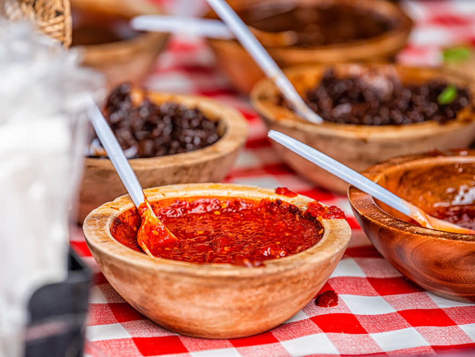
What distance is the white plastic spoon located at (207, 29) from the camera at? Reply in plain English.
The z-distance from the camera to the white plastic spoon located at (207, 29) is 86.7 cm.
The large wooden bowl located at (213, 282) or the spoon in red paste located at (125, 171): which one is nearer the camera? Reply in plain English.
For the large wooden bowl located at (213, 282) versus the spoon in red paste located at (125, 171), closer to the camera is the large wooden bowl.
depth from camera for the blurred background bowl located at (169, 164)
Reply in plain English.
The estimated depth of the blurred background bowl located at (169, 164) from the camera is 60.8 cm.
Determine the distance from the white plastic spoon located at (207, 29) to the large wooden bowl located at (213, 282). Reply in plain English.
The distance from the white plastic spoon located at (207, 29) to the large wooden bowl located at (213, 282) is 43.4 cm.
